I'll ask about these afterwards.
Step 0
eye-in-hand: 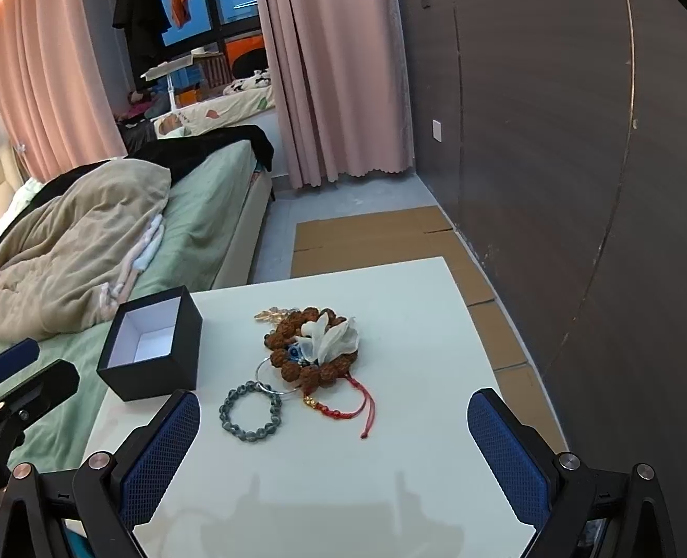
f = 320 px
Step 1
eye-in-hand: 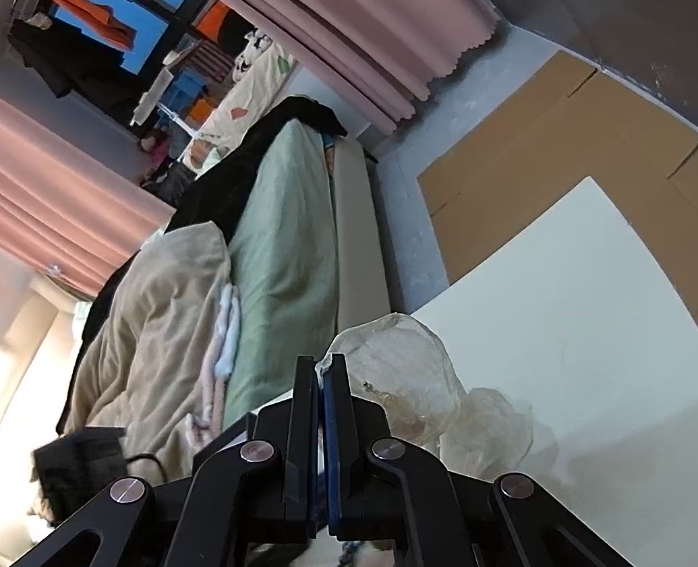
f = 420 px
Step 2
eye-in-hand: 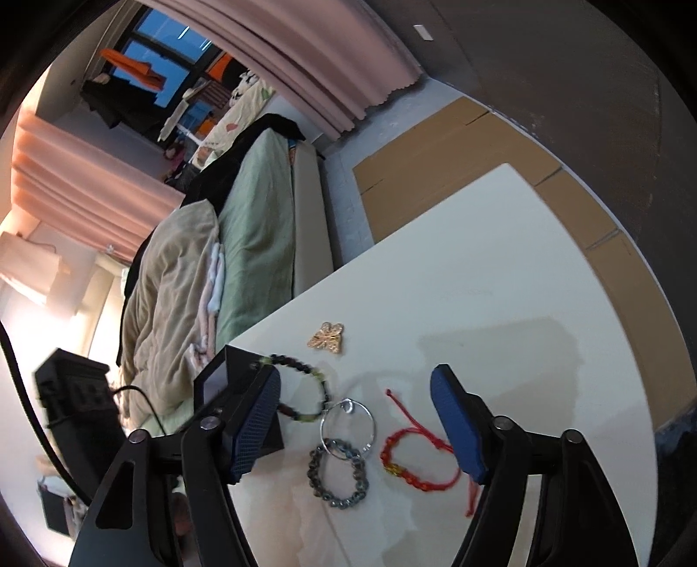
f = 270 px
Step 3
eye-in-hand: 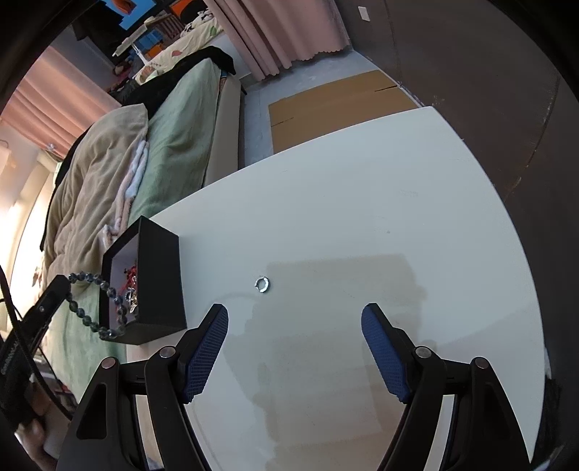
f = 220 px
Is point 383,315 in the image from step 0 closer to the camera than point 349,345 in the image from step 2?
No.
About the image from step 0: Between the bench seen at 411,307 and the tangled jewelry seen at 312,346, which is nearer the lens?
The tangled jewelry.
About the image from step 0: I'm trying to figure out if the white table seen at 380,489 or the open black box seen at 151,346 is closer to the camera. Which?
The white table.
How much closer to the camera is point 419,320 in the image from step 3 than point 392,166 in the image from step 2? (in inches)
35.1 inches.
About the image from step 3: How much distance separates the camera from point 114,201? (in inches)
Around 14.0 inches.
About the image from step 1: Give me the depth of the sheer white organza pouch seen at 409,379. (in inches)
Around 5.7 inches.
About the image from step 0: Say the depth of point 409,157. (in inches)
Around 66.4 inches.
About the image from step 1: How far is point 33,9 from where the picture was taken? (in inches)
Around 67.7 inches.
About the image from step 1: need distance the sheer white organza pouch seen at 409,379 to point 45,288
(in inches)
Around 107.0 inches.
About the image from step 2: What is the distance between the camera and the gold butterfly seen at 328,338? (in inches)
Around 9.9 inches.
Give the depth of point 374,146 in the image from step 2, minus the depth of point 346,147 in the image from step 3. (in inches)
38.2 inches.
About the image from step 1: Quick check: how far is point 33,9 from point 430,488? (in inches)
Around 129.2 inches.
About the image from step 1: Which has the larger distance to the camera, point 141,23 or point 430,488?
Point 141,23.
